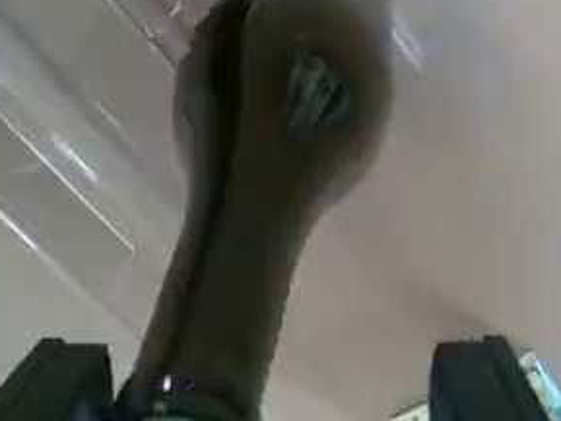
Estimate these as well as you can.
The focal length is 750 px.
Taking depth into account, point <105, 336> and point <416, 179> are 0.252 m apart.
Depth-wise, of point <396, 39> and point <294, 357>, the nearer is point <396, 39>.
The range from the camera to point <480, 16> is 0.417 m.
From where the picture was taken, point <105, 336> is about 0.560 m away.
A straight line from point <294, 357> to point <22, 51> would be 0.280 m long.
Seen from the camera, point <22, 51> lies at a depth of 0.455 m.
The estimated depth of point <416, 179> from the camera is 0.474 m.
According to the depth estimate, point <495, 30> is 0.420 m from the camera.
